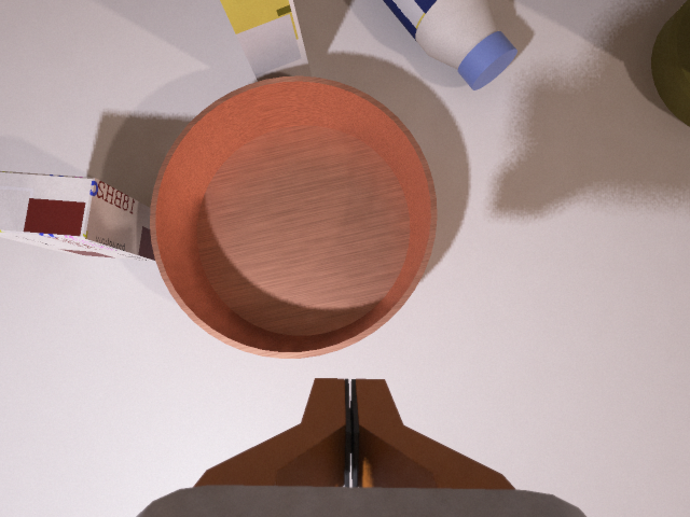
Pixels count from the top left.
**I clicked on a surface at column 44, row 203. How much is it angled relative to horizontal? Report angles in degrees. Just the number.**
0

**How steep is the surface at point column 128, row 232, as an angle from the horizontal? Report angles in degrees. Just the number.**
90

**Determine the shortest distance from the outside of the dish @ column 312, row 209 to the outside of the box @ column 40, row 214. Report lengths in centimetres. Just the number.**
1.1

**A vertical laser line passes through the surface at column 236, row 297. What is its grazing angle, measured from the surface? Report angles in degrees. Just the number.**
90

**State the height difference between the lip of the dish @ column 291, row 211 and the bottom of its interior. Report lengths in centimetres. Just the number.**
3.9

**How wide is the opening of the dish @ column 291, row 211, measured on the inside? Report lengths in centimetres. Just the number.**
13.9

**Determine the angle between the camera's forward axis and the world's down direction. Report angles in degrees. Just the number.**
9

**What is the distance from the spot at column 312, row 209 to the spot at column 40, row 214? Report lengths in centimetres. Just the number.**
13.5

